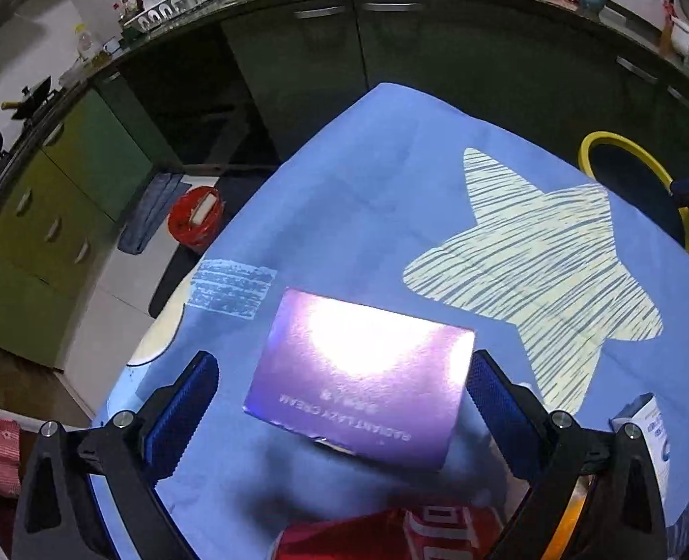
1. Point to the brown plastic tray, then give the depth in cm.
I can't answer that: there isn't a brown plastic tray in the photo.
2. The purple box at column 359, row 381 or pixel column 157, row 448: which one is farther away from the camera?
Looks like the purple box at column 359, row 381.
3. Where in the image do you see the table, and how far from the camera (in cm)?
column 340, row 184, 22.2 centimeters
